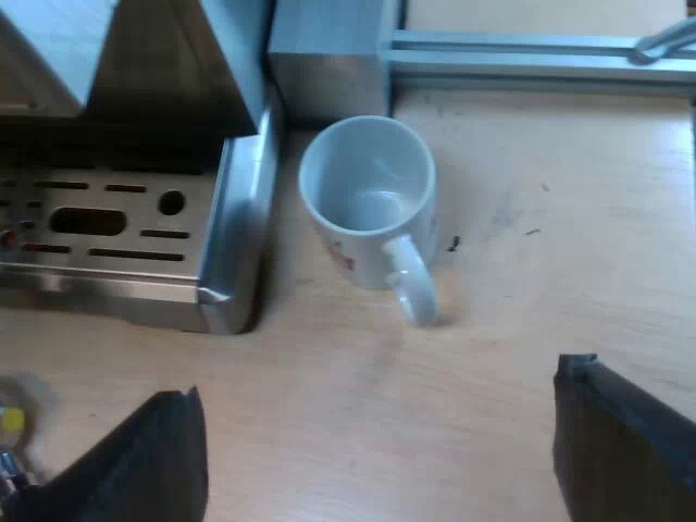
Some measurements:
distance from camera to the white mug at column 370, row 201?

47.9 cm

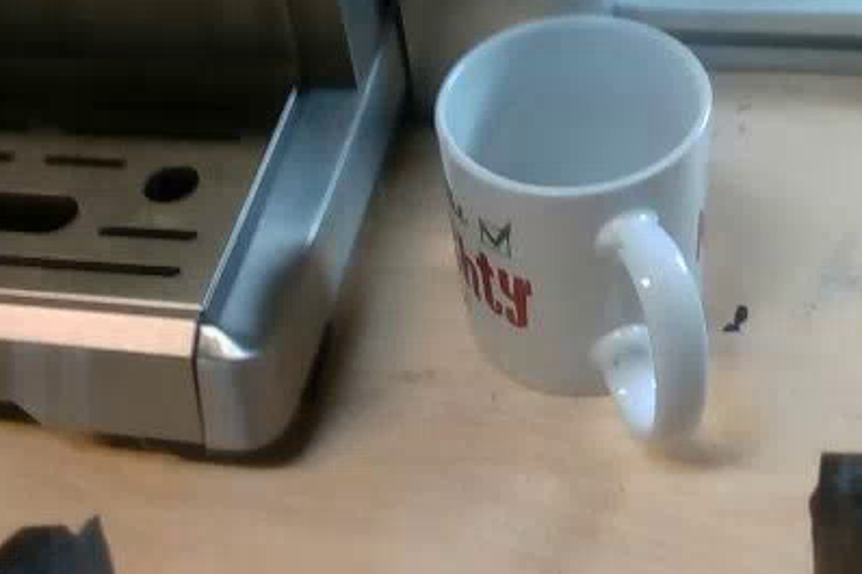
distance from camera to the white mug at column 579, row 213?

36.9 cm

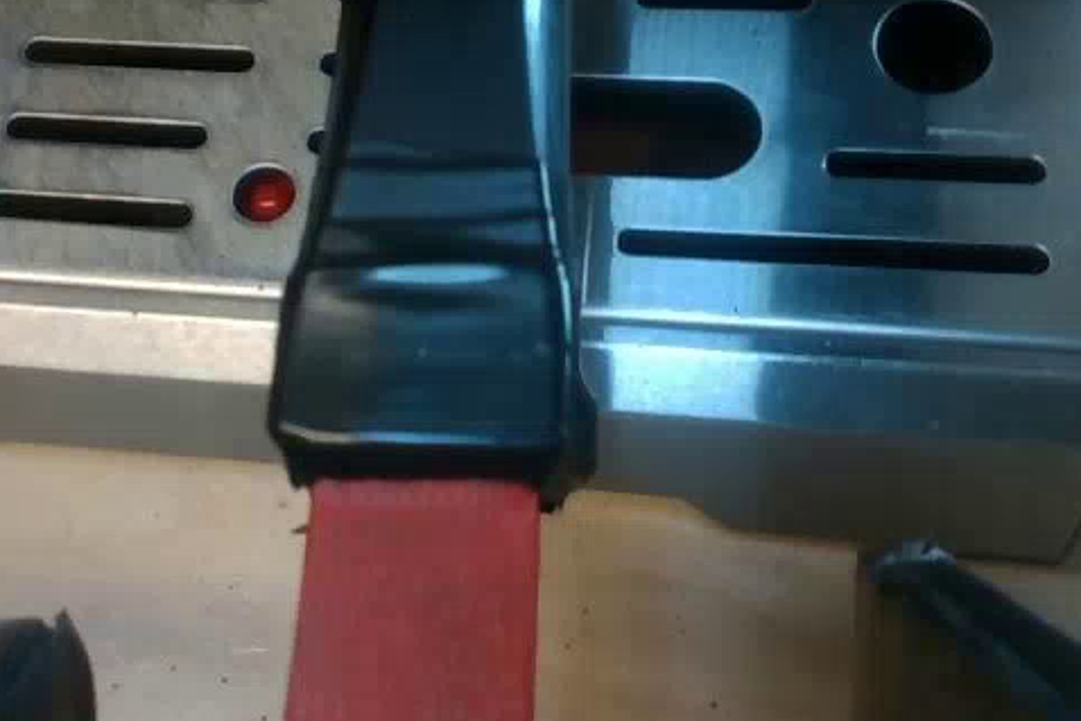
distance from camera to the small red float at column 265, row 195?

24.0 cm

